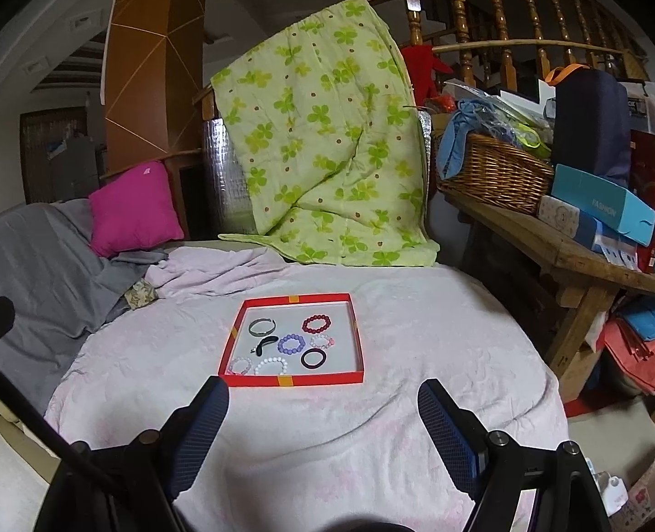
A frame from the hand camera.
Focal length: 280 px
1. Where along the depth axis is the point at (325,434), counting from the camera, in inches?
14.5 inches
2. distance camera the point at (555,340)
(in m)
0.572 meters
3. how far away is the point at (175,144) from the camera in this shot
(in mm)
1004 millimeters
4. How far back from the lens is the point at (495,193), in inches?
29.2 inches
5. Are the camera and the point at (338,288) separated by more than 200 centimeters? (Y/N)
N
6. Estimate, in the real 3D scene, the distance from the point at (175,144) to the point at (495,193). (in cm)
122.8 centimeters
